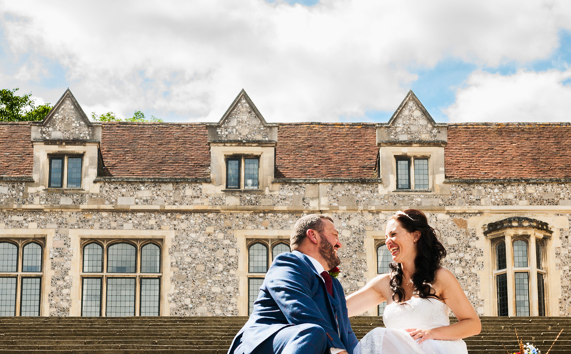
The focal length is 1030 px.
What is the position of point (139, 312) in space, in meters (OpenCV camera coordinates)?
(-2.74, 2.55, 19.27)

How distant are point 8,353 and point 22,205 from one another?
10475 millimetres

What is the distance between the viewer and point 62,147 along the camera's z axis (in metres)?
20.4

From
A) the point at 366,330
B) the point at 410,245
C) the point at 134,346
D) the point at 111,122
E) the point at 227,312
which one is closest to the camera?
the point at 410,245

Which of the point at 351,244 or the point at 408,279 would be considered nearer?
the point at 408,279

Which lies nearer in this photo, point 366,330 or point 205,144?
point 366,330

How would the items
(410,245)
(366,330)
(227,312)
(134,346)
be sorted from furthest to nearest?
1. (227,312)
2. (366,330)
3. (134,346)
4. (410,245)

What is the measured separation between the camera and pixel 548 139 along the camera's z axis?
74.6 feet

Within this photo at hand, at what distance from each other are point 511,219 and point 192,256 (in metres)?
6.17

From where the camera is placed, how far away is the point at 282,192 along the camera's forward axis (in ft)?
66.6

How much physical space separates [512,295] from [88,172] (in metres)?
8.51

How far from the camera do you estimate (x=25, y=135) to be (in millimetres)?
22407

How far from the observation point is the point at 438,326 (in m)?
6.14

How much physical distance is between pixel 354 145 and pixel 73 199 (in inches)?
243

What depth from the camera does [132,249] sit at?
65.4 ft

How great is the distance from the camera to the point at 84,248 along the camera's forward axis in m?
19.9

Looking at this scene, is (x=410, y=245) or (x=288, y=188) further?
(x=288, y=188)

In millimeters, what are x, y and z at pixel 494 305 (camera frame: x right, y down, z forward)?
(3950, 2438, 19695)

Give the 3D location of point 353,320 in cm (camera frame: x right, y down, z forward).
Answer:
(89, 190, 1362)

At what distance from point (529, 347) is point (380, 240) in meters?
13.3

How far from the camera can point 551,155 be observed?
72.7 feet

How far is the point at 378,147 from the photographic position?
69.9 feet

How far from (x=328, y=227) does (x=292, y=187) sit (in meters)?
14.5
